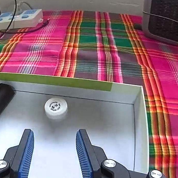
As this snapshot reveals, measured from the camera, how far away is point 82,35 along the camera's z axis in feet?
1.091

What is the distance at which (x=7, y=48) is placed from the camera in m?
0.287

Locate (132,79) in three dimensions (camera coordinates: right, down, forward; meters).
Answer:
(0.070, -0.015, 0.242)

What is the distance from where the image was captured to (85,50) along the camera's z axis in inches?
11.41

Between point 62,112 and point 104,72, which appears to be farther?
point 104,72

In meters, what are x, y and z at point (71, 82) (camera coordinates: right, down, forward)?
(-0.020, -0.008, 0.190)

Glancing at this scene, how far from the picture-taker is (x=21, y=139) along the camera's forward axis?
0.308 ft

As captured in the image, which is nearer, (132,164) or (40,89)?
(132,164)

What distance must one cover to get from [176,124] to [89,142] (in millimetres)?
153

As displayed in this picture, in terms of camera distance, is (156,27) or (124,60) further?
(156,27)

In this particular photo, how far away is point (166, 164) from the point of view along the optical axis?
154mm

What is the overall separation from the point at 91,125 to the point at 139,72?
128 millimetres

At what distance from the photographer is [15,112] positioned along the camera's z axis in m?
0.188

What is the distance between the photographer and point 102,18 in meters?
0.404

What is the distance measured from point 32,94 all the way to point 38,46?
127mm

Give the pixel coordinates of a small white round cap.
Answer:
[56, 107]

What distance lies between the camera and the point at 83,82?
0.189 meters

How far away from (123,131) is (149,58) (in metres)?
0.170
